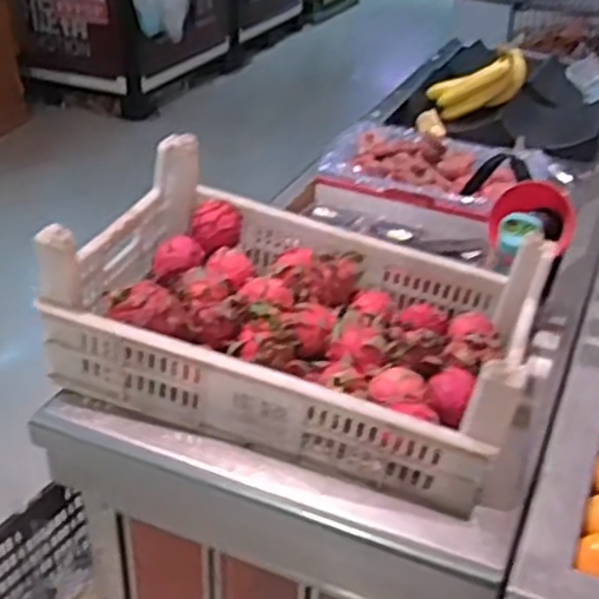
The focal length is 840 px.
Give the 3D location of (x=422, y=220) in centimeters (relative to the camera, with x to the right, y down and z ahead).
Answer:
(22.8, -14.4, 155.3)

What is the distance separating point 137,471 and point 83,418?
97 mm

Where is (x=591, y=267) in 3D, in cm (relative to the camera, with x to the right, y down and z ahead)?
(40.8, -4.3, 116.9)

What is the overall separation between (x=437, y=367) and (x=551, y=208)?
0.434 metres

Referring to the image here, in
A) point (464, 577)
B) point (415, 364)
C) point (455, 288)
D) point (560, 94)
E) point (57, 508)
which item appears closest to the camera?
point (464, 577)

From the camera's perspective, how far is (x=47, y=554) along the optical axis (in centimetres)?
162.2

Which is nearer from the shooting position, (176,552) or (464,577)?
(464,577)

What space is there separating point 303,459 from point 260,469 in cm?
6.8

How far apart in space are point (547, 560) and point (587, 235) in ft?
2.011

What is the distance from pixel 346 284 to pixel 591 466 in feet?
1.329

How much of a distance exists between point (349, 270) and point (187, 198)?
0.272 metres

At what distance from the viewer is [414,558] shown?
89.2 centimetres

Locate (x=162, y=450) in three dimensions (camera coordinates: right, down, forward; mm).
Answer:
(-160, 177, 980)

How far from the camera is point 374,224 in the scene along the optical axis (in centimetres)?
156.6

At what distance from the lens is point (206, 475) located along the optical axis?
3.165 feet

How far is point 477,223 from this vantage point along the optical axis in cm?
151.3

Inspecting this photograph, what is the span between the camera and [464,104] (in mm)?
1942

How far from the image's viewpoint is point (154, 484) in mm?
1012

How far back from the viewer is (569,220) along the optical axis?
4.419ft

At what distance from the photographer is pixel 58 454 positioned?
1051 mm

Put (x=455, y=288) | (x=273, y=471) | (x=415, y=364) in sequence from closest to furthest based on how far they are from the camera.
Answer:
1. (x=273, y=471)
2. (x=415, y=364)
3. (x=455, y=288)

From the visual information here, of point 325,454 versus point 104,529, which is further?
point 104,529

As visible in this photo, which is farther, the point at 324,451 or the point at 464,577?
the point at 324,451
